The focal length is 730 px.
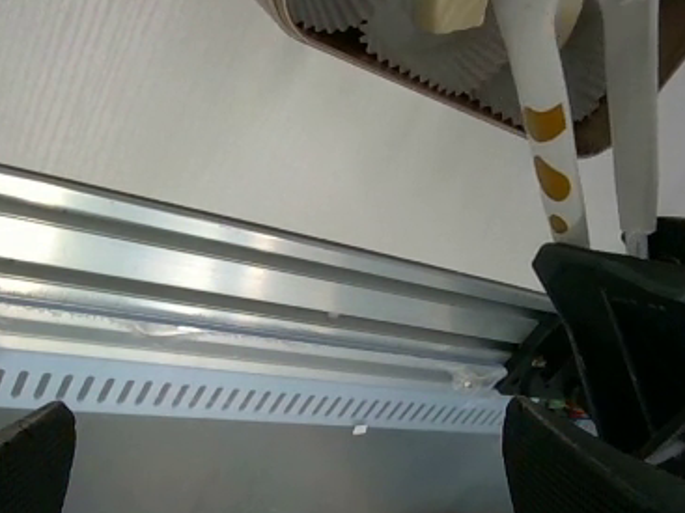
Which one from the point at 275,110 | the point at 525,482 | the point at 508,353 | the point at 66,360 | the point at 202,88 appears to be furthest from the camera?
the point at 508,353

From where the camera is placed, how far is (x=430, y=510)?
0.62 metres

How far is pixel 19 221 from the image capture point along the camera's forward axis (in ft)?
0.94

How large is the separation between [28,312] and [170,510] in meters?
0.20

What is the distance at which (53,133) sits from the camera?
272 millimetres

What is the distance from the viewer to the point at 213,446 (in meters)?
0.43

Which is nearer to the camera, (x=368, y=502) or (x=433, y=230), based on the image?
(x=433, y=230)

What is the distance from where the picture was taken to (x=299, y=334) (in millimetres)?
403

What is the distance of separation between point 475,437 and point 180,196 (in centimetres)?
35.2

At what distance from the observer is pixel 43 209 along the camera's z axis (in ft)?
0.95

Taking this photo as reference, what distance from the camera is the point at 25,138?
0.27 meters

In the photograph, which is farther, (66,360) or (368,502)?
(368,502)

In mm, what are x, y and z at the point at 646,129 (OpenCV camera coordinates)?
(97, -40, 244)

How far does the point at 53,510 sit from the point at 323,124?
0.747 feet

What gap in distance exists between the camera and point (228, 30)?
0.917 ft

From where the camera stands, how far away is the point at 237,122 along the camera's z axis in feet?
1.00

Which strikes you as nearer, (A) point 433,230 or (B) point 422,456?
(A) point 433,230

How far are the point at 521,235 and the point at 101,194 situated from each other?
0.815 feet

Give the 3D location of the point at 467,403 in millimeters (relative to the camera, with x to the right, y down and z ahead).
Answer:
(90, 107, 529)

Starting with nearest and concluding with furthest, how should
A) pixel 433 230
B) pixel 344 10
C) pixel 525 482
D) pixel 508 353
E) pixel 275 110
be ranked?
pixel 525 482 → pixel 344 10 → pixel 275 110 → pixel 433 230 → pixel 508 353

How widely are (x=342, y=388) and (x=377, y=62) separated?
23.1 centimetres

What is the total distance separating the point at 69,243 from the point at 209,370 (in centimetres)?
11.7

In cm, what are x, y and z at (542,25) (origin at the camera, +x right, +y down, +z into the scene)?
(5.8, -6.7, 22.1)
